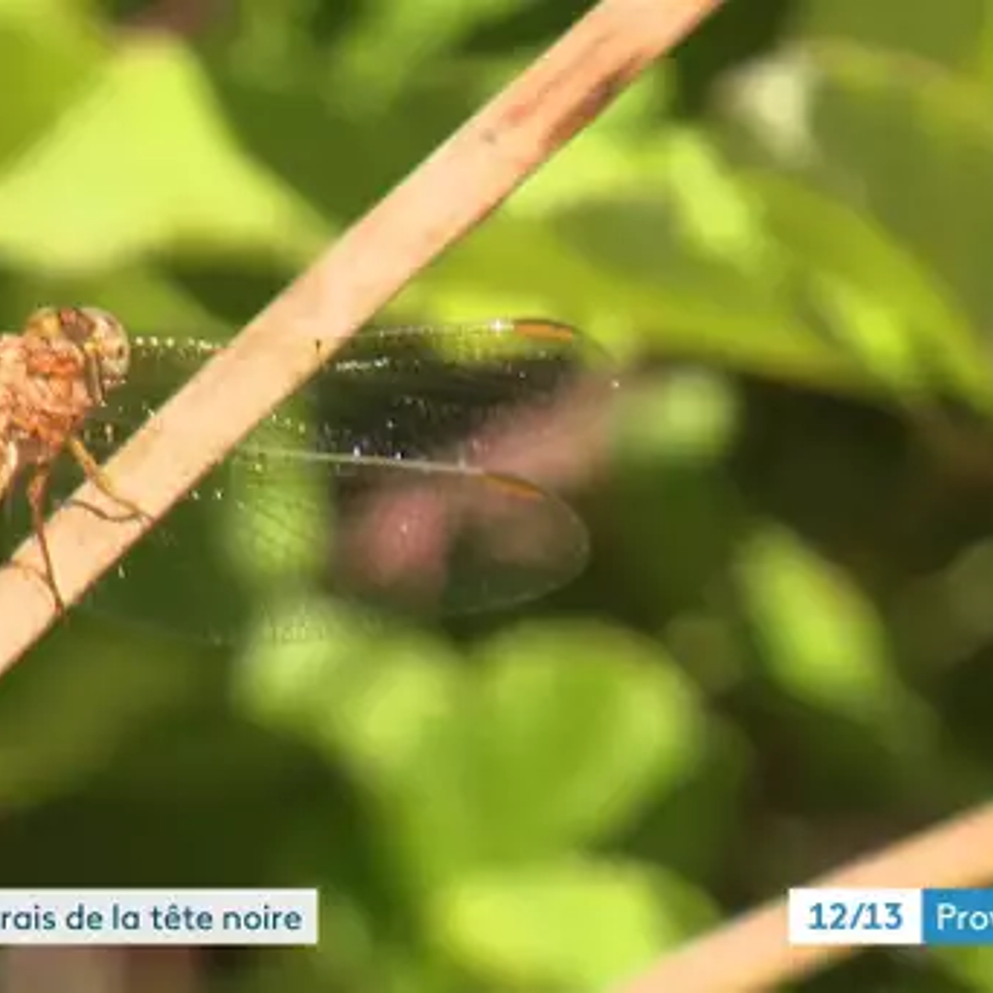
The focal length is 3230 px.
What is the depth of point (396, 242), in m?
0.167
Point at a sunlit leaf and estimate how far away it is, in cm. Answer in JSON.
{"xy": [129, 181], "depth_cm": 22.4}
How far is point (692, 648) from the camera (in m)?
0.261
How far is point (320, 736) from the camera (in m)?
0.249
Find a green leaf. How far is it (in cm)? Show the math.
Position in the image: (497, 736)
Endpoints: (259, 707), (695, 747)
Size in the image = √((695 - 259)² + (747 - 707)²) = 438 px
Physical size ≈ 3.4 cm
Depth = focal length × physical size / size in the image = 3230 × 3.4 / 438 = 25.1 cm
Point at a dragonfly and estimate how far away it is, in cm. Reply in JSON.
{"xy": [97, 396], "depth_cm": 22.1}
